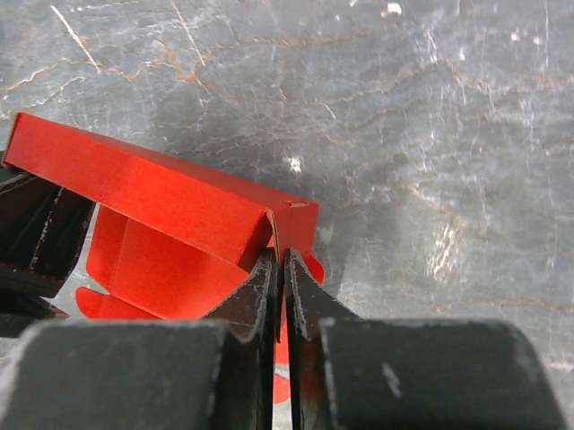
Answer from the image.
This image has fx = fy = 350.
Report the depth difference of the spot at x=194, y=258 with respect to the spot at x=200, y=222. Use inches.
3.9 inches
how far is it the spot at x=200, y=222 to the spot at x=496, y=27
Use inches.
7.2 inches
Which of these is closer to the viewer: the spot at x=260, y=42 or the spot at x=496, y=27?
the spot at x=496, y=27
Need depth of the spot at x=203, y=75 from the camera. Use inches.
9.2 inches
in the picture how much farther away the spot at x=461, y=193 is than the spot at x=249, y=303
Use inches.
4.1 inches
